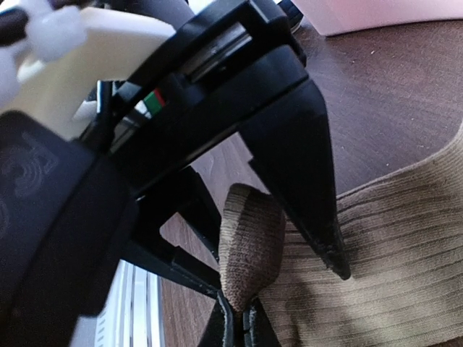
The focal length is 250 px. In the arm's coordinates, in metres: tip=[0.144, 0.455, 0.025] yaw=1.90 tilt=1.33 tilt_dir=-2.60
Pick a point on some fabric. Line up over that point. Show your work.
Fabric: pixel (401, 220)
Going straight down, the gripper lands at: (270, 312)
Offset right in the image ≈ 0.070 m
Offset up in the image ≈ 0.017 m
Image right, in the arm's axes = (cos(yaw), sin(yaw)) = (cos(1.90), sin(1.90)) = (-0.323, 0.946)
Image up, in the arm's axes = (-sin(yaw), cos(yaw)) = (-0.946, -0.323)
Move = offset right · image right + offset up · image up = 0.070 · (-0.323, 0.946) + 0.017 · (-0.946, -0.323) = (-0.039, 0.061) m
New position = tip + move = (0.144, 0.455) + (-0.039, 0.061) = (0.105, 0.516) m
Distance to move = √((-0.039)² + 0.061²) = 0.072 m
Already lined up (within 0.02 m)? 0.072 ≥ 0.02, so no
